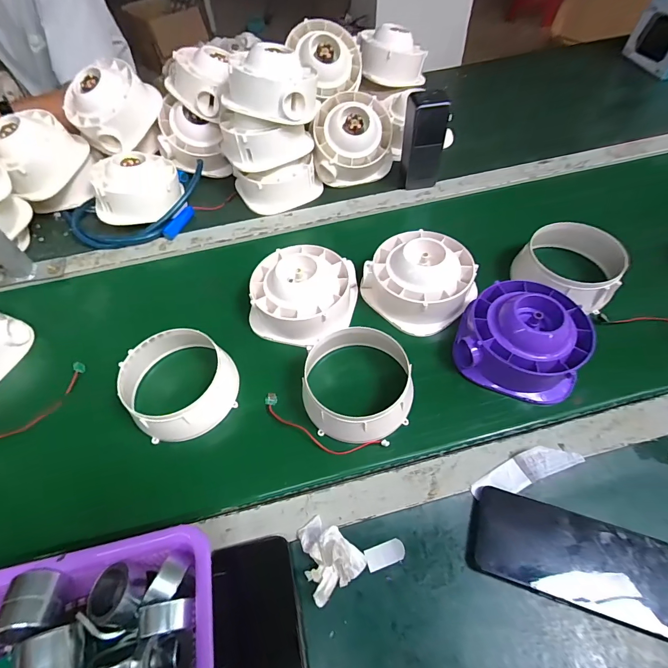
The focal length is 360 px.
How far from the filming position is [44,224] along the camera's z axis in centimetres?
64.0

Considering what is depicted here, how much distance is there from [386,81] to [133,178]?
0.498 meters

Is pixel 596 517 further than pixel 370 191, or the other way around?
pixel 370 191

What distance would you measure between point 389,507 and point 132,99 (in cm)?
69.3

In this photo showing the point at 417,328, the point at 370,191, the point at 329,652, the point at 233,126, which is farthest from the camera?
the point at 370,191

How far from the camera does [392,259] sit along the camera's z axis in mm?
488

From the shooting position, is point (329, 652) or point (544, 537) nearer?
point (329, 652)

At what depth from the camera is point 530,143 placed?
2.881 ft

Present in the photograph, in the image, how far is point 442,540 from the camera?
1.096ft

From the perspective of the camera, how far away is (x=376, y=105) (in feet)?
2.032

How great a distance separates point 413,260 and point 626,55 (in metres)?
0.789

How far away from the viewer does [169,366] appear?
45.8 centimetres

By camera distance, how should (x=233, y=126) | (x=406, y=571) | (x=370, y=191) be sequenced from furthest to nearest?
(x=370, y=191), (x=233, y=126), (x=406, y=571)

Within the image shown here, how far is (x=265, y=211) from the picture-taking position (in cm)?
62.8

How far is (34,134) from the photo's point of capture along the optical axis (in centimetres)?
56.8

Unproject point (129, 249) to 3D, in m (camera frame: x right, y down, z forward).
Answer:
(-0.328, -0.135, 0.589)

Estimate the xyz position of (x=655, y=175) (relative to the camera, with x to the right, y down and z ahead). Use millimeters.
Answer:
(668, -326, 773)

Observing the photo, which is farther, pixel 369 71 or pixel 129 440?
pixel 369 71

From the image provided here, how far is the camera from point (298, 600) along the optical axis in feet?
0.995

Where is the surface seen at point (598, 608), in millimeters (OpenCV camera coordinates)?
(391, 406, 519)

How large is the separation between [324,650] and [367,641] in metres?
0.036

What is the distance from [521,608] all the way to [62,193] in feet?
2.771

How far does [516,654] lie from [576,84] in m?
1.082
